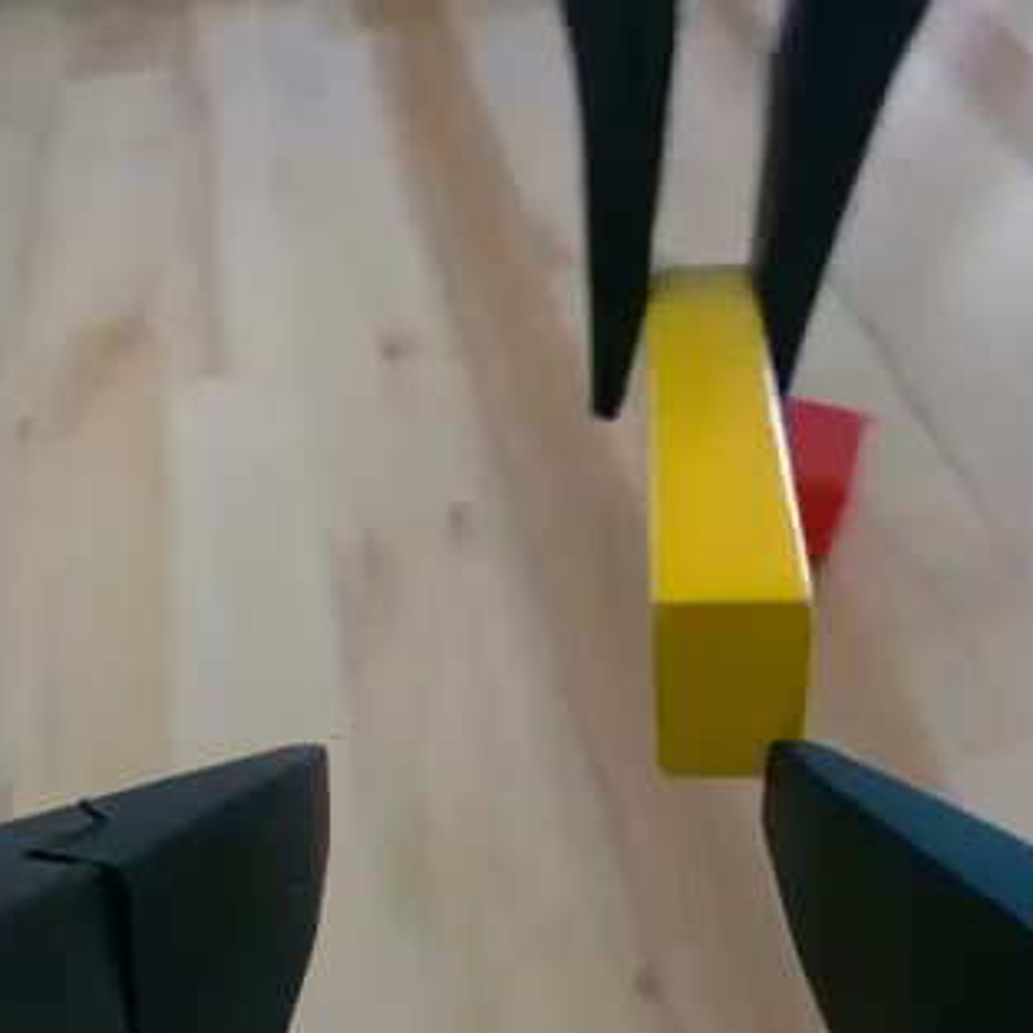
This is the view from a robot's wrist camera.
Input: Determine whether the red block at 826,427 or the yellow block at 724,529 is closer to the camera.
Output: It looks like the yellow block is nearer.
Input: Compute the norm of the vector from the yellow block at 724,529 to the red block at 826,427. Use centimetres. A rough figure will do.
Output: Looks like 17 cm.
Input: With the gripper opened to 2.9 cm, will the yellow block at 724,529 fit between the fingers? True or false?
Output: true
